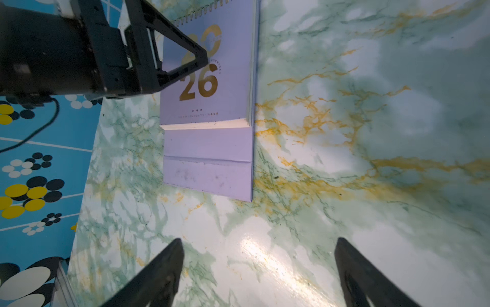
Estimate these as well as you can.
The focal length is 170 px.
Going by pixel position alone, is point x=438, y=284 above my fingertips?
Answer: No.
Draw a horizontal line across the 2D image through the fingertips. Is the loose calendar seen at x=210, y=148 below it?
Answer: No.
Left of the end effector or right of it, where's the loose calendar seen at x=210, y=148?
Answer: I'm going with left.
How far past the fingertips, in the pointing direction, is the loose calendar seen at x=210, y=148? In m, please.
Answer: 0.126 m along the approach axis.
